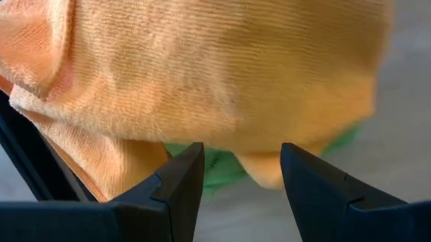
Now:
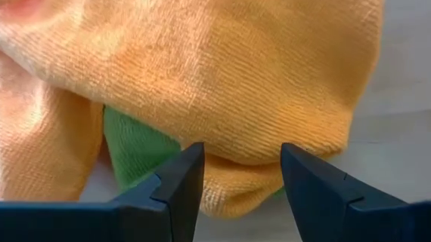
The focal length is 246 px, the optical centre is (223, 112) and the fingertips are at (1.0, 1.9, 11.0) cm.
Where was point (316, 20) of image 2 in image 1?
[322, 15]
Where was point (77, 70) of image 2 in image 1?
[133, 126]
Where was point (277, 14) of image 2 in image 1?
[285, 25]
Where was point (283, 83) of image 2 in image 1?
[303, 78]
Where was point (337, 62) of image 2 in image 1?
[351, 41]
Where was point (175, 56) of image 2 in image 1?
[205, 92]
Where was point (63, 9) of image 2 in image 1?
[94, 74]
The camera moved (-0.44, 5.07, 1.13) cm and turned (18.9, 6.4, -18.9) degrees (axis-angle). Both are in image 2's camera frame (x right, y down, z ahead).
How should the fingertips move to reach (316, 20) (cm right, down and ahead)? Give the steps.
Same point in image 1: (322, 15)
Lens distortion: small
Corrected for the turn = (322, 15) rotated by (-18.9, -6.4, 18.9) degrees = (298, 130)
Parallax in y = 130 - 20 = 110 px
Pixels from centre = 130 - 112 = 18 px
Depth = (focal length * move down - pixels from centre * move ahead) / parallax = (246 * 5.07 - 18 * 1.13) / 110 = (1247.22 - 20.34) / 110 = 1226.88 / 110 = 11.2 cm
Right of the camera = (x - centre x) * depth / focal length = (316 - 223) * 11.2 / 246 = 4.2 cm
Down from the camera = (y - centre y) * depth / focal length = (20 - 112) * 11.2 / 246 = -4.2 cm
From the fingertips = (right, down, depth) - fingertips = (4.2, -4.2, 11.2) - (1.0, 1.9, 11.0) = (3.2, -6.1, 0.2) cm
Is that point where the fingertips would close? no
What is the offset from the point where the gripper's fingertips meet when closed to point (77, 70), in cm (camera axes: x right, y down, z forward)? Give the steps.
Same point in image 1: (133, 126)
Lens distortion: small
Corrected for the turn = (133, 126) rotated by (-18.9, -6.4, 18.9) degrees = (81, 174)
Parallax in y = 174 - 70 = 104 px
Pixels from centre = 174 - 112 = 62 px
Depth = (focal length * move down - pixels from centre * move ahead) / parallax = (246 * 5.07 - 62 * 1.13) / 104 = (1247.22 - 70.06) / 104 = 1177.16 / 104 = 11.3 cm
Right of the camera = (x - centre x) * depth / focal length = (77 - 223) * 11.3 / 246 = -6.7 cm
Down from the camera = (y - centre y) * depth / focal length = (70 - 112) * 11.3 / 246 = -1.9 cm
From the fingertips = (right, down, depth) - fingertips = (-6.7, -1.9, 11.3) - (1.0, 1.9, 11.0) = (-7.7, -3.8, 0.3) cm
Is that point where the fingertips would close? no
